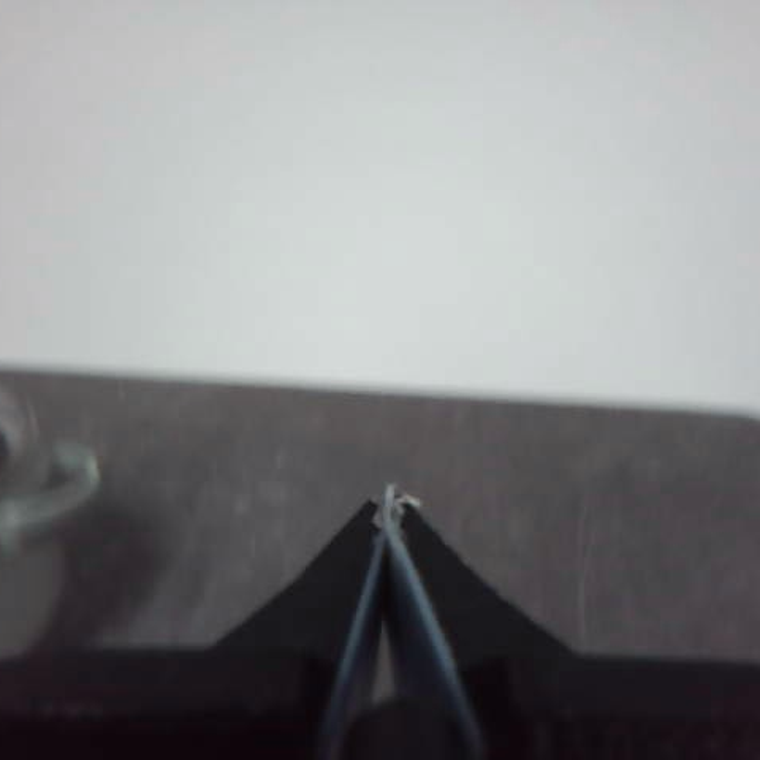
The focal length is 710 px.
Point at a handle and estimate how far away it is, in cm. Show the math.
Position in the image: (30, 515)
Endpoints: (2, 545), (91, 451)
Apparent size = √((91 − 2)² + (545 − 451)²) = 129 px
Actual size ≈ 7.2 cm
Distance = focal length × actual size / apparent size = 710 × 7.2 / 129 = 39.6 cm
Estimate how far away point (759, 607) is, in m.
0.494
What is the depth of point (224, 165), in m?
0.746
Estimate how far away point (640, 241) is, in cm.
73.9
